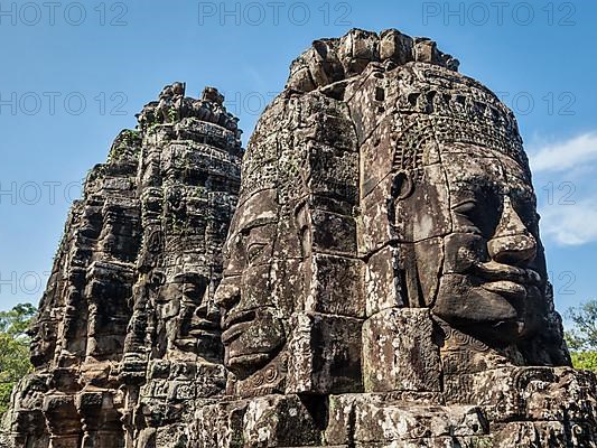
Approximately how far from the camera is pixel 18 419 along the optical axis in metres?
14.2

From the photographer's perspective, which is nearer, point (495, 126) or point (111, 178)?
point (495, 126)

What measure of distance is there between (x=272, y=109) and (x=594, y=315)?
1282 inches

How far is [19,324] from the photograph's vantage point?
139ft

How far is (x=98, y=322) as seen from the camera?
1350 centimetres

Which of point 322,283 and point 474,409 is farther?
point 322,283

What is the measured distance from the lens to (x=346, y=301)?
529cm

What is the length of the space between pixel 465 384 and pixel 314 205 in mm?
1889

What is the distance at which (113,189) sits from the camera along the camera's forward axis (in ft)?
50.7

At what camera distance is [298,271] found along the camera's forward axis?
18.1ft

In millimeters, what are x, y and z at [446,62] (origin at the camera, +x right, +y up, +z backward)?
(1505, 1647, -6678)

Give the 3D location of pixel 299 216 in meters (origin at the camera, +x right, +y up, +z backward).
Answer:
(0.01, 0.06, -5.66)

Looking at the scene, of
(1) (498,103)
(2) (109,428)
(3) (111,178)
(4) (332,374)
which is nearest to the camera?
(4) (332,374)

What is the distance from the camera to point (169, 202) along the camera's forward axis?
12.8 metres

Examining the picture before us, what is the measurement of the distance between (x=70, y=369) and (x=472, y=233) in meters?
10.8

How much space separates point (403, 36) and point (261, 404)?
383cm

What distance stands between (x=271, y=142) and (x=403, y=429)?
120 inches

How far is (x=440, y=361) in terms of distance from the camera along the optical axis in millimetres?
4778

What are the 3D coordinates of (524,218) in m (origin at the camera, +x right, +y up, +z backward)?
(1.84, 0.04, -5.34)

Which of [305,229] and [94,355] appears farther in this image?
[94,355]

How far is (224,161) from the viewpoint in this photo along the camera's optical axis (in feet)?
44.4

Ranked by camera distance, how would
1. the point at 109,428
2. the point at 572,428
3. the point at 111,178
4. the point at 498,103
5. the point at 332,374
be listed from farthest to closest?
the point at 111,178, the point at 109,428, the point at 498,103, the point at 332,374, the point at 572,428

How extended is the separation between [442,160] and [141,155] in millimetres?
10882
